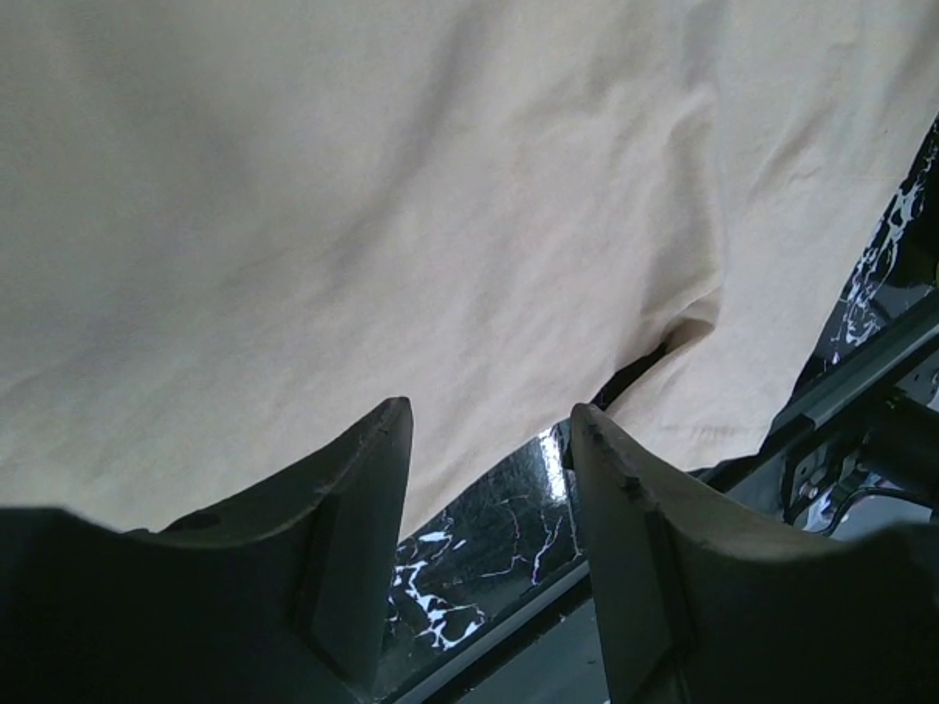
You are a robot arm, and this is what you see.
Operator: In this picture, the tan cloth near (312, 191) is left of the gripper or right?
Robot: left
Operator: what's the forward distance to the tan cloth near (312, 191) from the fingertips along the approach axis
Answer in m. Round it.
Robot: approximately 0.06 meters
